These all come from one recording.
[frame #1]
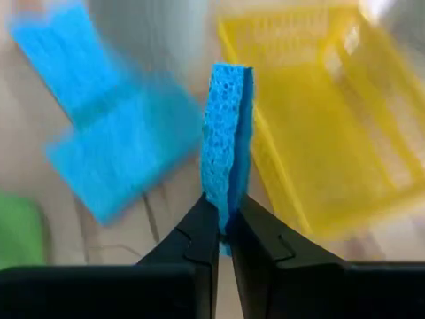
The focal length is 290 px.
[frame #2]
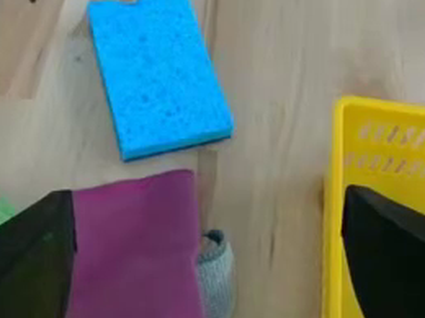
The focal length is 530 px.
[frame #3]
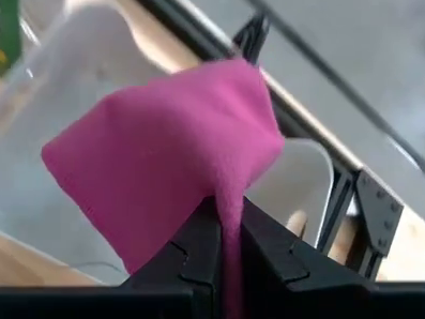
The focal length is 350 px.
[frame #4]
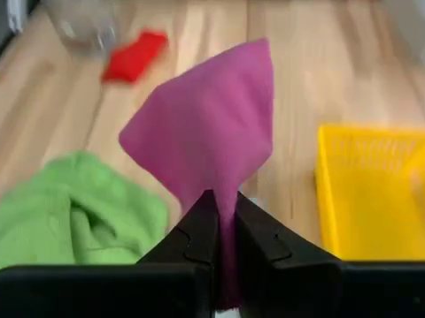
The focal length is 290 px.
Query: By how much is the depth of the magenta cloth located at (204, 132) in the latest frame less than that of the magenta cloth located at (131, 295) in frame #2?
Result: 9.7 cm.
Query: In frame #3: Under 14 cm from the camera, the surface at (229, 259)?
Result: Yes.
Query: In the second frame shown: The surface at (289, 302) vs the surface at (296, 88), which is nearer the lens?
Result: The surface at (289, 302).
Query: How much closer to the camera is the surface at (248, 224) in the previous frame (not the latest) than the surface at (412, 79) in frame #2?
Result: 25.3 cm.
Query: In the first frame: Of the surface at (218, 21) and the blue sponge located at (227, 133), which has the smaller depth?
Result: The blue sponge located at (227, 133).
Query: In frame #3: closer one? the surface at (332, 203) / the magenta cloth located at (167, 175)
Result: The magenta cloth located at (167, 175).
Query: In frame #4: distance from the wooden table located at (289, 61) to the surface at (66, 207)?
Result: Roughly 33.4 cm.
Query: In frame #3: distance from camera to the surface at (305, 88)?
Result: Roughly 155.8 cm.
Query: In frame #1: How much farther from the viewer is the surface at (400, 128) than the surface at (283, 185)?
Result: Roughly 4.5 cm.
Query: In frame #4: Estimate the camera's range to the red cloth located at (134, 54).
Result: Roughly 39.9 cm.
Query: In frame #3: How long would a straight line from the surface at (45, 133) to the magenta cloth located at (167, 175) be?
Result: Roughly 15.8 cm.
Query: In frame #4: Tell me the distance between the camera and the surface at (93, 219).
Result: Roughly 26.1 cm.
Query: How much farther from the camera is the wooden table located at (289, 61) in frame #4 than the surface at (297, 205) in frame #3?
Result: 15.8 cm.
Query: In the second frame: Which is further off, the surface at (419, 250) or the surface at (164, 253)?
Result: The surface at (164, 253).
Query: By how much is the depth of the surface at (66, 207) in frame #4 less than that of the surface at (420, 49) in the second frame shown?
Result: 9.3 cm.
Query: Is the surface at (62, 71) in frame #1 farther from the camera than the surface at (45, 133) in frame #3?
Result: No.
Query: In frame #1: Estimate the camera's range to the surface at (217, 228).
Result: Roughly 7.7 cm.
